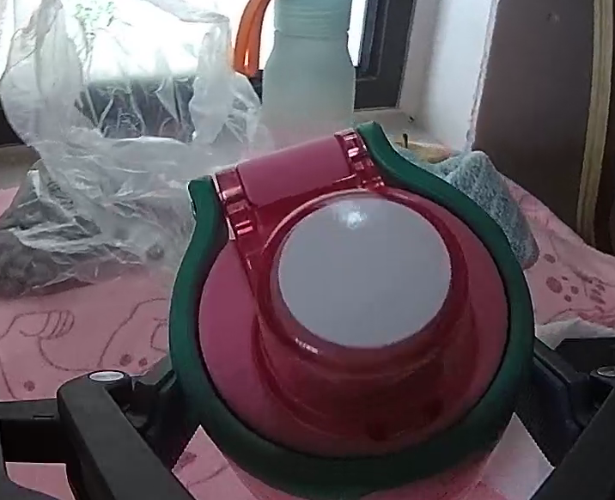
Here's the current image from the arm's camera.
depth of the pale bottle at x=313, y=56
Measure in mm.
405 millimeters
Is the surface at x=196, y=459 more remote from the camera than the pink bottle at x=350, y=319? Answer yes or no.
yes
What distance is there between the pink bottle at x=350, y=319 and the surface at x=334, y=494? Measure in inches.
1.3 inches
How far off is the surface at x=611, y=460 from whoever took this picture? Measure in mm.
72 millimeters
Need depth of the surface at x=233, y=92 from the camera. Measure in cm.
39.4 centimeters
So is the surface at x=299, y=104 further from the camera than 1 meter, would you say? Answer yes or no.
no
